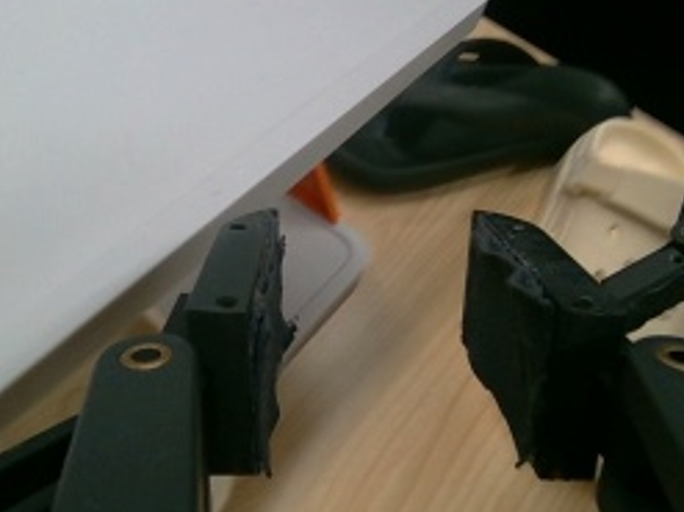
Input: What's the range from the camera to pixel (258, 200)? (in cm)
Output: 14.1
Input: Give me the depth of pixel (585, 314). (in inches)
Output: 2.9
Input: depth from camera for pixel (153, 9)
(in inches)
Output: 6.7
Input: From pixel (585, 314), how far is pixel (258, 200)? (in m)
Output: 0.086
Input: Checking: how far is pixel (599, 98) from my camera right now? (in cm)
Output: 48.2
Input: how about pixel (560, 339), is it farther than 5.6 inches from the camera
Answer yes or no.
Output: No
